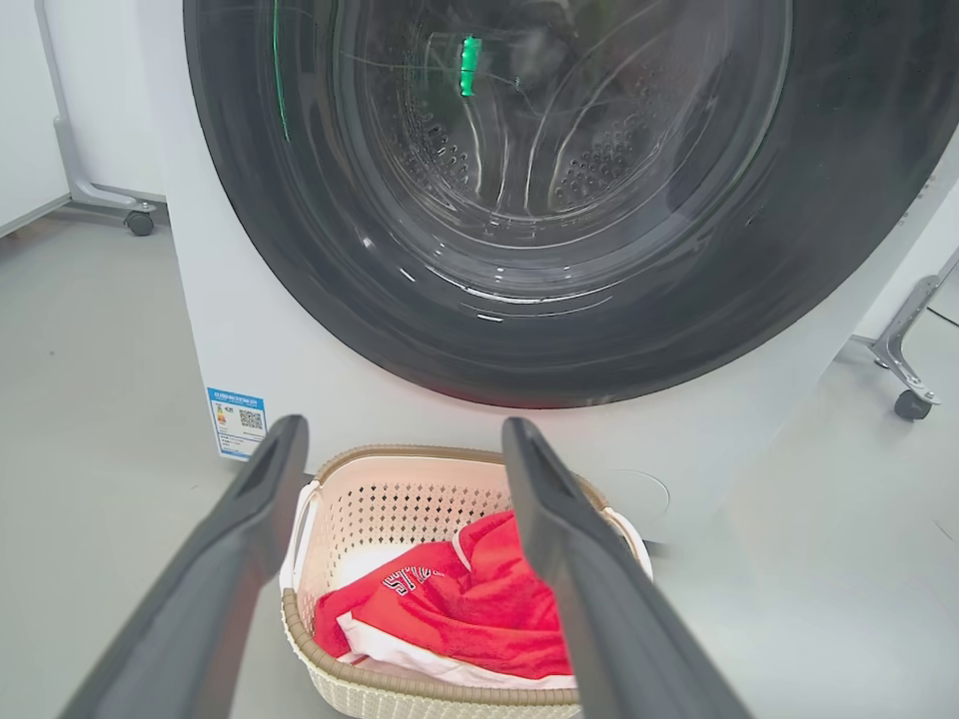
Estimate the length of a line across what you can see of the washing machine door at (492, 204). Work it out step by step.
True span ≈ 39.9 cm
Endpoints: (231, 204), (910, 204)
Span in pixels = 910 - 231 = 679 px
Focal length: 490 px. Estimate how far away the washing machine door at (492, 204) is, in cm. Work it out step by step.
Depth = focal length · true span / span in pixels = 490 · 39.9 / 679 = 28.8 cm
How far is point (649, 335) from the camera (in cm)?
33.2
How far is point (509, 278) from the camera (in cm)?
36.7
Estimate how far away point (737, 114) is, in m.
0.279
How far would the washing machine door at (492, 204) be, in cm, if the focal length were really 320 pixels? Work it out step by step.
Depth = focal length · true span / span in pixels = 320 · 39.9 / 679 = 18.8 cm
